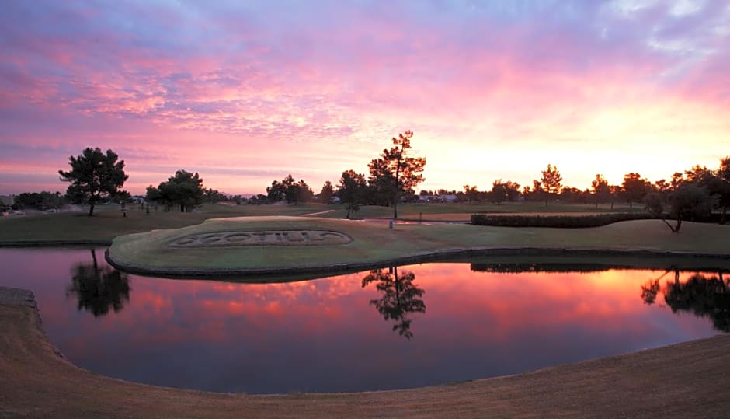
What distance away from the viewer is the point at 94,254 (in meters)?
33.2

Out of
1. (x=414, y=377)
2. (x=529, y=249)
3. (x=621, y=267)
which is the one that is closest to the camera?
(x=414, y=377)

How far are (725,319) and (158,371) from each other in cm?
1976

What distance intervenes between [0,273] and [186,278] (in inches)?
486

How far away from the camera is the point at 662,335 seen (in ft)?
43.2

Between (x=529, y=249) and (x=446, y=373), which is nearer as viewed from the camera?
(x=446, y=373)

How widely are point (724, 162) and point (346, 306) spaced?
56024 mm

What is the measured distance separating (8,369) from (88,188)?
54.5 meters

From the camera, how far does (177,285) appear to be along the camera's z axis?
69.1 feet

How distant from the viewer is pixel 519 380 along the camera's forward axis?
894 centimetres

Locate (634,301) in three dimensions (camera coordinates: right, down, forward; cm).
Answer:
(1216, 414, 1772)

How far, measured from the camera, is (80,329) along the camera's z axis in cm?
1399

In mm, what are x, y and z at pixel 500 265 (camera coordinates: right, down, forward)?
(9564, 3946, 27672)

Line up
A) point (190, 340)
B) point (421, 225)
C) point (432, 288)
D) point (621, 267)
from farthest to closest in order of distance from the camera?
point (421, 225) → point (621, 267) → point (432, 288) → point (190, 340)

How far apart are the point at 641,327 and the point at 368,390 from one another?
10.8m

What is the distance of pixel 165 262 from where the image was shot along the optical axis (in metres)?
25.3

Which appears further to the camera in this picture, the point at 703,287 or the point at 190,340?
the point at 703,287

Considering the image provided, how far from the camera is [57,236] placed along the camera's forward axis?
41.6 m

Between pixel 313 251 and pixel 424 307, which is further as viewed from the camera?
pixel 313 251

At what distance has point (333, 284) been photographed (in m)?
21.3

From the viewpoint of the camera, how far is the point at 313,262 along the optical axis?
84.7ft

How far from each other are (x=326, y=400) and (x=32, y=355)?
8.06 m

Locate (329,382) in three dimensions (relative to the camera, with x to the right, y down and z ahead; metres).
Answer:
(-0.89, 4.34, 9.84)
